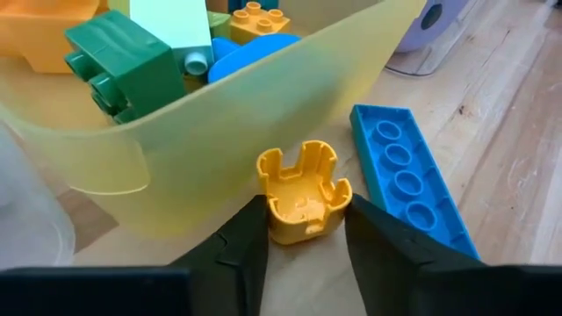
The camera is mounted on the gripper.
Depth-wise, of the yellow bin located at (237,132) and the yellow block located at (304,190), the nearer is the yellow bin.
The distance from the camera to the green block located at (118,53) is 0.087 m.
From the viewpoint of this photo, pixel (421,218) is 0.117 m away.
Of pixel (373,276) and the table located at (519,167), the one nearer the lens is pixel (373,276).
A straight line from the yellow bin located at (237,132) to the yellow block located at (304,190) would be 0.039 m long.
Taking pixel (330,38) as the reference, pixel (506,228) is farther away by 0.041 m.
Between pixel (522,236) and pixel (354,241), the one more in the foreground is pixel (354,241).
